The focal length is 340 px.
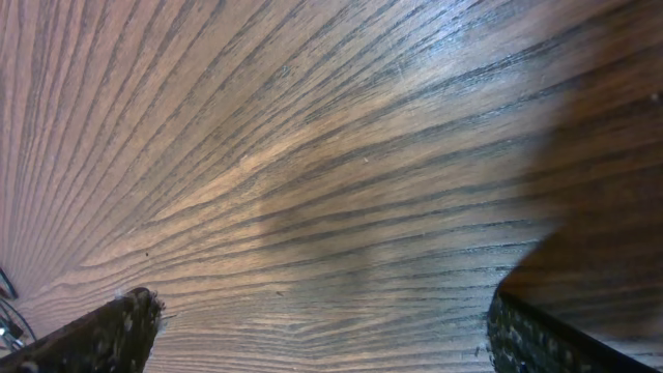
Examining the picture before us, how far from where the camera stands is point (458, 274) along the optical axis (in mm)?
99

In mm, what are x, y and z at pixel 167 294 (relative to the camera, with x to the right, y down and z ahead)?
(-99, 68, 206)

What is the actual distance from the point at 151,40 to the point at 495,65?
117mm

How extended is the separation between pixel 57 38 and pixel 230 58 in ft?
0.352

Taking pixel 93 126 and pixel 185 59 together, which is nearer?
pixel 185 59

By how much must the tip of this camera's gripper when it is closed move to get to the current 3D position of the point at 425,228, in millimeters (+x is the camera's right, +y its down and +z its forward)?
(28, -22, 3)

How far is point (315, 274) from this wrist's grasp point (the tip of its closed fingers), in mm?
35

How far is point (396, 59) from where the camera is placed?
8.3 cm

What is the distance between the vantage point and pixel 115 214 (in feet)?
0.648

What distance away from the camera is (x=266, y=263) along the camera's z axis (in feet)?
0.468

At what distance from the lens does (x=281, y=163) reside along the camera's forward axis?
0.116m

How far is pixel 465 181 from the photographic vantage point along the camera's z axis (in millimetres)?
87

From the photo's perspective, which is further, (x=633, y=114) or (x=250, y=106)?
(x=250, y=106)

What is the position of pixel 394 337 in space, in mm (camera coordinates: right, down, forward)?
(24, 56, 123)

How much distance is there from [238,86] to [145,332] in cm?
7.7

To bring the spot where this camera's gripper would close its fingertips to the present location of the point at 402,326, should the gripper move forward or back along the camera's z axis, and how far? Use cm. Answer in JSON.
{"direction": "forward", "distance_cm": 2.4}

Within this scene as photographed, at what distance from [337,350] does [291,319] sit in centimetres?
2.4

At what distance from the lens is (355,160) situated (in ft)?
0.330

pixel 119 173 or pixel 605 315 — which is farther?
pixel 119 173

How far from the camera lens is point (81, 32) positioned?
5.62 inches

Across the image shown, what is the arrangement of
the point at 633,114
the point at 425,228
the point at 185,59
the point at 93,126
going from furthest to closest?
the point at 93,126
the point at 185,59
the point at 425,228
the point at 633,114

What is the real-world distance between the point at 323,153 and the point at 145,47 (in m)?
0.083

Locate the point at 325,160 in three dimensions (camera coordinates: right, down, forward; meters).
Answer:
(-0.001, -0.008, 0.106)

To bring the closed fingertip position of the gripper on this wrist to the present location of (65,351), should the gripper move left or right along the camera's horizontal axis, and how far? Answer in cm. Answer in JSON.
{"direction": "left", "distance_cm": 4.8}

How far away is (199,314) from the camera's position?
195mm

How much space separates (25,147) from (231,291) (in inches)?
7.26

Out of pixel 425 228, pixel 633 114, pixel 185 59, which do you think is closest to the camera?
pixel 633 114
